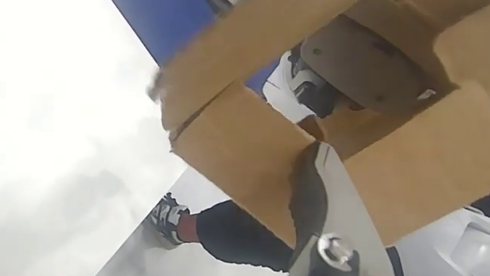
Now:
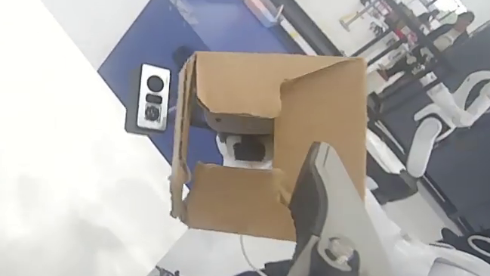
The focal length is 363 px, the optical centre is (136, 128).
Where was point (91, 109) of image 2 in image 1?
[92, 25]
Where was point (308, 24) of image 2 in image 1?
out of view
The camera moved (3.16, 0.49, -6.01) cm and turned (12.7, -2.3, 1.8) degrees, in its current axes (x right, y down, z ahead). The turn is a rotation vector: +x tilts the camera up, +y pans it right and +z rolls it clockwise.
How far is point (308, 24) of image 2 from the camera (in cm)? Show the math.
Same point in image 1: out of view, so can't triangulate
Estimated depth ≈ 173.1 cm
